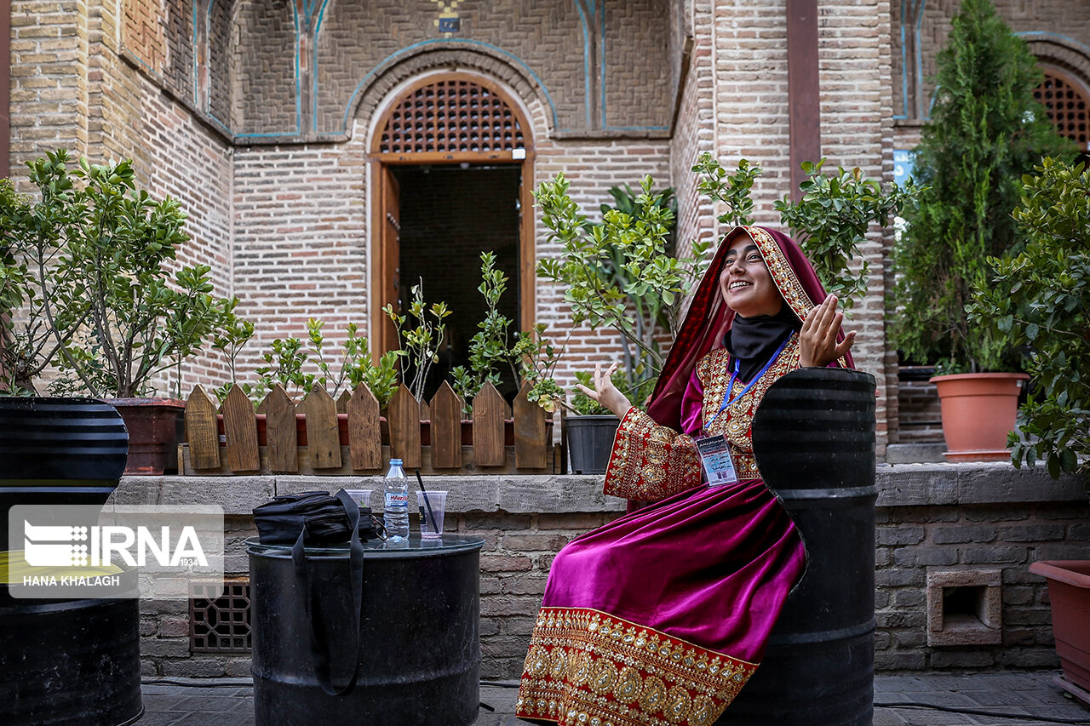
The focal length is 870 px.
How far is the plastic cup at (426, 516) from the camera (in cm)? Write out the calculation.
Edge pixels: (431, 490), (430, 538)
True size ~ 17.1 cm
Size in the image = sqrt((431 - 430)**2 + (538 - 490)**2) = 48 px
Depth = focal length * true size / size in the image = 870 * 17.1 / 48 = 309.9 cm
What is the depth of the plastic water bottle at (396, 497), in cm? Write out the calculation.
Edge pixels: (393, 458), (397, 547)
True size ~ 31.5 cm
Size in the image = sqrt((397 - 393)**2 + (547 - 458)**2) = 89 px
Depth = focal length * true size / size in the image = 870 * 31.5 / 89 = 307.9 cm
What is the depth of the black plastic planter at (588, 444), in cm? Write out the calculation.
Edge pixels: (591, 415), (591, 474)
True size ~ 29.5 cm
Size in the image = 474 - 415 = 59 px
Depth = focal length * true size / size in the image = 870 * 29.5 / 59 = 435.0 cm
